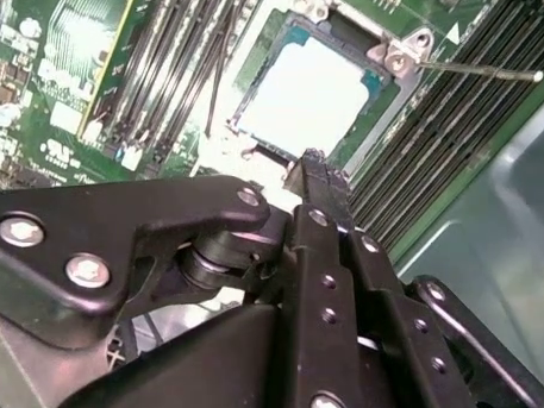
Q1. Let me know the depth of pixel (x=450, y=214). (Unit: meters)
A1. 0.236 m.

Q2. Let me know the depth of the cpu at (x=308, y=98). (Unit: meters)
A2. 0.209 m.

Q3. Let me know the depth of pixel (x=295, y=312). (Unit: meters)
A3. 0.079 m.

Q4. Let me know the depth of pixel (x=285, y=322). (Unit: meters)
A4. 0.080 m.

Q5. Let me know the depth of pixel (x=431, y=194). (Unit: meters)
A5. 0.235 m.

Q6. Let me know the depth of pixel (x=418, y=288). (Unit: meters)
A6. 0.116 m.

